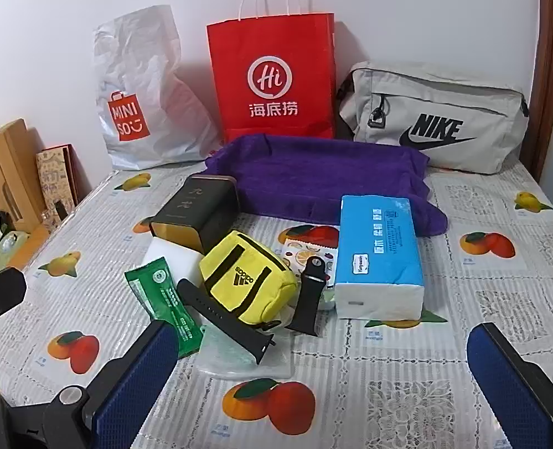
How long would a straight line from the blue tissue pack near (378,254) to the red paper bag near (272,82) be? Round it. Best guess: 42 cm.
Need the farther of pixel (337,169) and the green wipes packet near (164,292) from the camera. Pixel (337,169) is deeper.
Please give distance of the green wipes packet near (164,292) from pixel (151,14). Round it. roughly 48 cm
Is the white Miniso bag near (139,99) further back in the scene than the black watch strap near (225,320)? Yes.
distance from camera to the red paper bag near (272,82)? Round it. About 61 cm.
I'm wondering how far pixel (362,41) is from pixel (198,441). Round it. It comes to 74 cm.
